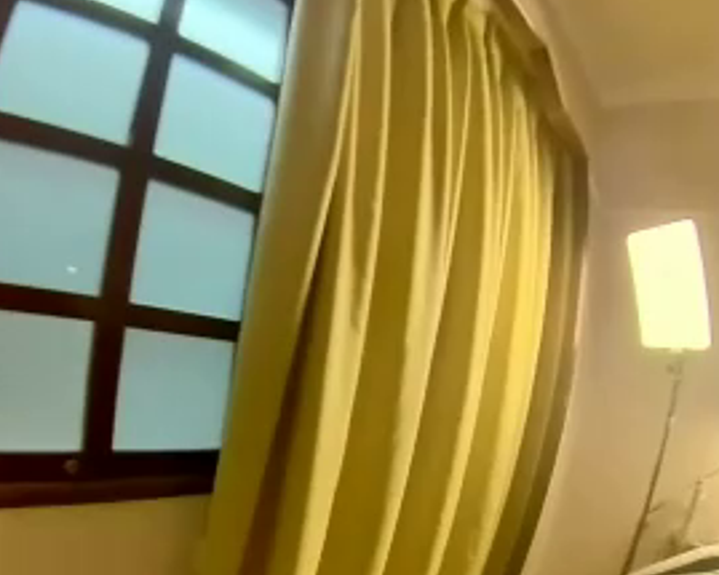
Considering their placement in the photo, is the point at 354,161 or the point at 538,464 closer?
the point at 354,161

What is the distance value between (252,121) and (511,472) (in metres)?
1.44

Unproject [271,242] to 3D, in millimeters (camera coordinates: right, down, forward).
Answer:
(-136, -75, 644)

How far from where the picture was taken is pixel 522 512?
4.732 ft

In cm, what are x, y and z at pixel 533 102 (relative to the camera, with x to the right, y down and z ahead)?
(69.0, -72.9, 161.7)

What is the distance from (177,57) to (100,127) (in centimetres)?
21.3

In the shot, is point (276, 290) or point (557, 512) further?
point (557, 512)

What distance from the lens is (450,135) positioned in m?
1.03

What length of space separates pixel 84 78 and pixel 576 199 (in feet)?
5.50

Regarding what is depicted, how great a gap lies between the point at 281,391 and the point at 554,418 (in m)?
1.33

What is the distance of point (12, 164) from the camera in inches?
17.98

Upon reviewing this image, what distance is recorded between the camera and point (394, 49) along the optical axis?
0.95m

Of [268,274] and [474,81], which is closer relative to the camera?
[268,274]

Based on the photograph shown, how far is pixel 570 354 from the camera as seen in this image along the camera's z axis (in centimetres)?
154.2

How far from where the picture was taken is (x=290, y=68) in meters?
0.72

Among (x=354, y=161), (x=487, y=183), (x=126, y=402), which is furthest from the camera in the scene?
(x=487, y=183)

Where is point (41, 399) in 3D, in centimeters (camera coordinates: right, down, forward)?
(-47.1, 14.8, 46.1)

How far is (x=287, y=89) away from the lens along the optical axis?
70.7 centimetres

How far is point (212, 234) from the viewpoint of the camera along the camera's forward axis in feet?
2.36

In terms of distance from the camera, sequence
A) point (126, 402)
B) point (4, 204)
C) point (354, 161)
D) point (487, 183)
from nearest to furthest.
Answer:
point (4, 204) → point (126, 402) → point (354, 161) → point (487, 183)

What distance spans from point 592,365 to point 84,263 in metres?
2.12

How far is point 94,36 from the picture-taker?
1.833 feet

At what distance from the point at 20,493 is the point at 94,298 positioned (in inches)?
13.14
